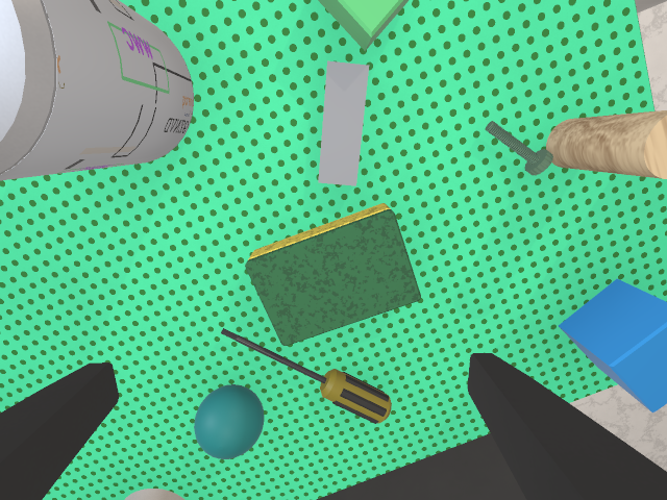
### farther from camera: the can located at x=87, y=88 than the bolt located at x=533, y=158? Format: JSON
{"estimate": false}

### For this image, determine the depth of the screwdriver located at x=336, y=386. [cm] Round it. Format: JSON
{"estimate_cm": 22}

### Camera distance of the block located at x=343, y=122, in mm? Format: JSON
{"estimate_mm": 184}

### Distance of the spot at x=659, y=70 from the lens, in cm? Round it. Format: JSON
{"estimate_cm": 107}

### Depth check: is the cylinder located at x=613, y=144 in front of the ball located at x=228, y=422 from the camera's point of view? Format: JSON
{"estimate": true}

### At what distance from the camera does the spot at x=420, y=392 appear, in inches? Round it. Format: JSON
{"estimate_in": 10}

